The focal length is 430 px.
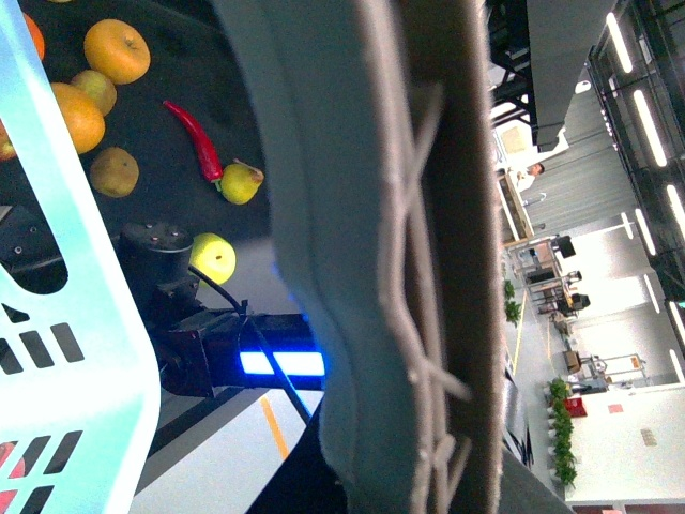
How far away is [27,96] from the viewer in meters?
0.175

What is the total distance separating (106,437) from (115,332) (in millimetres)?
51

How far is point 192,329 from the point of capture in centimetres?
33.7

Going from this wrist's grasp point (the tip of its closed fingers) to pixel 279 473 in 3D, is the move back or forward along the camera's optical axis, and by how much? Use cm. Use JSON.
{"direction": "back", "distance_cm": 3.8}

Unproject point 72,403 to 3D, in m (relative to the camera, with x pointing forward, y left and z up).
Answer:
(0.224, 0.143, -0.075)

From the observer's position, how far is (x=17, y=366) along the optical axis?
22.6 cm

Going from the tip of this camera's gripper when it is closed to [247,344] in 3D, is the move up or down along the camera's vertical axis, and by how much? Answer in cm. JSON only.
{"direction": "down", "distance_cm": 4.1}

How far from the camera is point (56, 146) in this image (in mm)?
178

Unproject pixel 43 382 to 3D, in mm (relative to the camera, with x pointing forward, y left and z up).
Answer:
(226, 160, -65)

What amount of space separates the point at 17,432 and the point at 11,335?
0.182 feet

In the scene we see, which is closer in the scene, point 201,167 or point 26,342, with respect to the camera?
point 26,342

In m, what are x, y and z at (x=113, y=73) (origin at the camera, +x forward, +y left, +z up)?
(0.565, 0.305, 0.252)

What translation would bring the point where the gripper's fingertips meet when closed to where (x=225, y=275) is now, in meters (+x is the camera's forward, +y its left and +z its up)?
(0.517, 0.178, 0.001)

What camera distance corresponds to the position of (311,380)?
30.4 centimetres

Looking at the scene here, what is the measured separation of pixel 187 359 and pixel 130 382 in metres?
0.124

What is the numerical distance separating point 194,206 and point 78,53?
0.823ft

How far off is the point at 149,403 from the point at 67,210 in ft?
0.335

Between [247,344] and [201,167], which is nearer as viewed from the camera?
[247,344]

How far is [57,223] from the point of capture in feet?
0.632

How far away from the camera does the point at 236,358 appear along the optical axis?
1.063ft

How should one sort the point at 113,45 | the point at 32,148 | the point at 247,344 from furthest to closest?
the point at 113,45 → the point at 247,344 → the point at 32,148

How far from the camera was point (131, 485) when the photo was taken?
0.188 meters

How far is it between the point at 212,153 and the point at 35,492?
597 millimetres

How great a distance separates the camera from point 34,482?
7.87 inches

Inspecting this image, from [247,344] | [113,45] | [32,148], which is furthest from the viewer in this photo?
[113,45]

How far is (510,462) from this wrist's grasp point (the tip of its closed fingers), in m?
0.040

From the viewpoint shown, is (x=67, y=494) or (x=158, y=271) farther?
(x=158, y=271)
